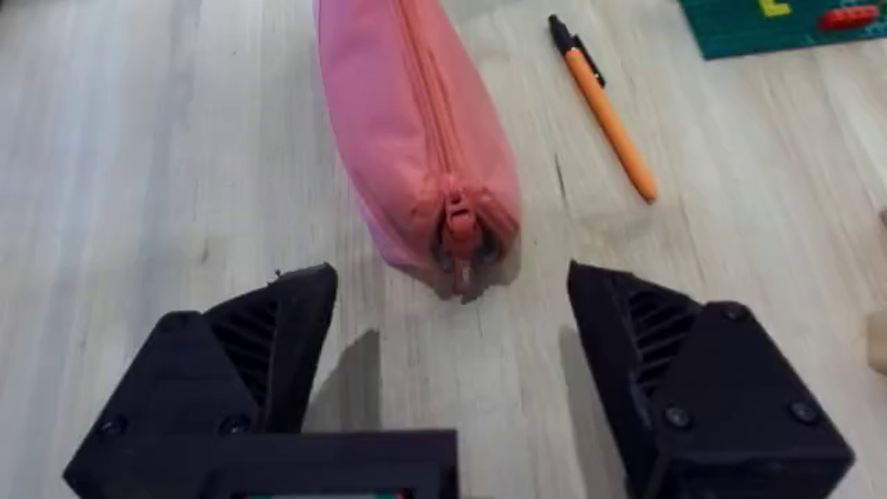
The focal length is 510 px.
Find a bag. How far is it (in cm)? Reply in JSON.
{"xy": [420, 136], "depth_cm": 22.7}
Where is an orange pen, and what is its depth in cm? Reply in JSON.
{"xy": [586, 75], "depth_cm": 32.2}
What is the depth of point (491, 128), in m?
0.243
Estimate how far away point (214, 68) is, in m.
0.348
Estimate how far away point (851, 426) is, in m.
0.243
